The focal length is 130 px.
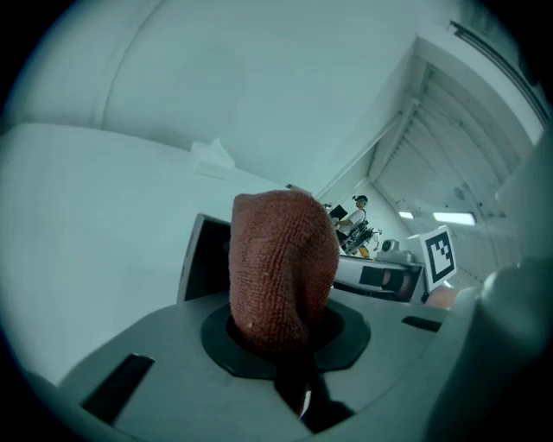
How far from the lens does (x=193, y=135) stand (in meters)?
0.34

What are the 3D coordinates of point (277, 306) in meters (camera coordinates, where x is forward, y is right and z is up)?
(0.051, 0.000, -0.038)

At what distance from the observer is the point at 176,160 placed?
260 mm

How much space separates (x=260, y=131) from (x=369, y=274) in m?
0.59

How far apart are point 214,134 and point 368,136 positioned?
1682 millimetres

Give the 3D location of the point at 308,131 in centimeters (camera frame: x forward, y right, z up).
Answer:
(64.3, 16.8, 49.7)

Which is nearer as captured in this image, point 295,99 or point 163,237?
point 163,237

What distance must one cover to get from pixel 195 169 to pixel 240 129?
282 mm

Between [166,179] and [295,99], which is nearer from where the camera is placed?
[166,179]

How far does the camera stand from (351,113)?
2.294 feet

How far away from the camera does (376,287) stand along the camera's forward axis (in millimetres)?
112

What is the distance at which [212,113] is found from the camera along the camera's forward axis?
0.32 meters

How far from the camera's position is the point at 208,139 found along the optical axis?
383 mm

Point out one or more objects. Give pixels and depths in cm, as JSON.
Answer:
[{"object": "rust-brown cloth", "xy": [281, 263], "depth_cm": 5.4}]

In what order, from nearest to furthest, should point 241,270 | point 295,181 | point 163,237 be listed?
point 241,270, point 163,237, point 295,181

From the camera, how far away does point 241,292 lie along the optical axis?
0.06 m

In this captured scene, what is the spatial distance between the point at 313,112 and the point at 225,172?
1.887ft

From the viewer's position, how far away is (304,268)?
5.9cm
